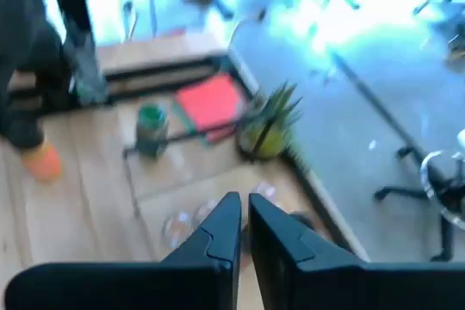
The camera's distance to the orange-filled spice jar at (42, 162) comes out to 16.2 inches.
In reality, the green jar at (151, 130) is 1.9 inches wide.
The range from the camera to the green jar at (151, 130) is 17.3 inches.
